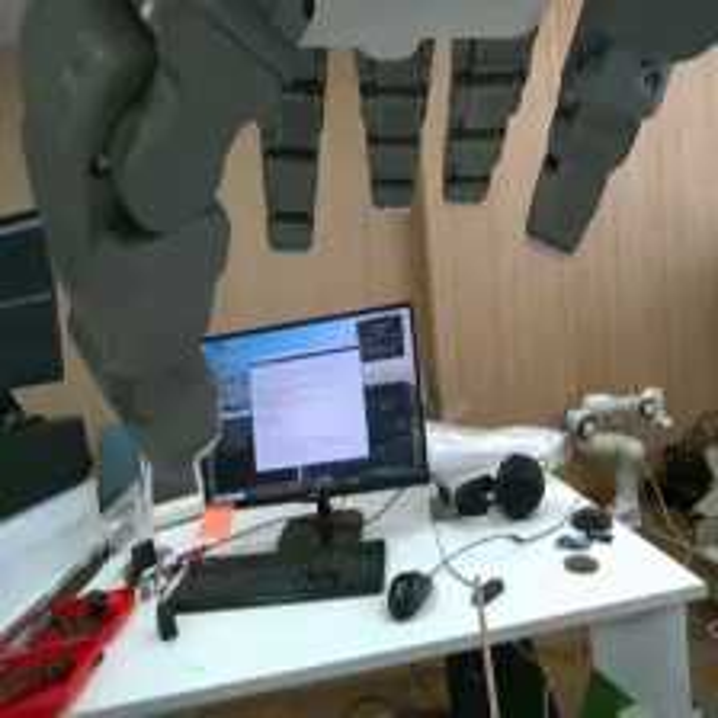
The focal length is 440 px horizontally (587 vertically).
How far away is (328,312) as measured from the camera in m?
2.615

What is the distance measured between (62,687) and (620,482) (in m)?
2.628

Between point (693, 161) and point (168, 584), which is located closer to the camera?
point (168, 584)

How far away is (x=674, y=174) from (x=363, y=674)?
280.0cm

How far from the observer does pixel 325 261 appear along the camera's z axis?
8.533ft

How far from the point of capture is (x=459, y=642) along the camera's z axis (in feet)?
2.199

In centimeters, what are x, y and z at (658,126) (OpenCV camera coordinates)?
(180.8, -106.9, 266.9)

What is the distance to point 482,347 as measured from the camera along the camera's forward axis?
249.5 cm

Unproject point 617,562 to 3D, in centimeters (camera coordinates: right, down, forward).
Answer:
(45.1, 27.5, 77.5)

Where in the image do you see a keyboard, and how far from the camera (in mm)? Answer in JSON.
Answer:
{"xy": [277, 575], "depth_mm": 872}

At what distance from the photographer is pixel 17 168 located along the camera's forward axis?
2496 millimetres

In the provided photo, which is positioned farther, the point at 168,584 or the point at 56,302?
the point at 56,302

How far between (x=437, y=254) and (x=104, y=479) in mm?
2011

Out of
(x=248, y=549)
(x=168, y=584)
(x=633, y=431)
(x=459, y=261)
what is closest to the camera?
(x=168, y=584)

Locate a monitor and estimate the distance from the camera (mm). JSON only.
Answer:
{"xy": [315, 402], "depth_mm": 1029}

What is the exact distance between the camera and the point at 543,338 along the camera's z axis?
8.226 feet

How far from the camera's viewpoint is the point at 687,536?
233.6 cm

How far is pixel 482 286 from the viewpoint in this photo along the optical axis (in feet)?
8.131

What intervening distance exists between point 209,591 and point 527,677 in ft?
2.299
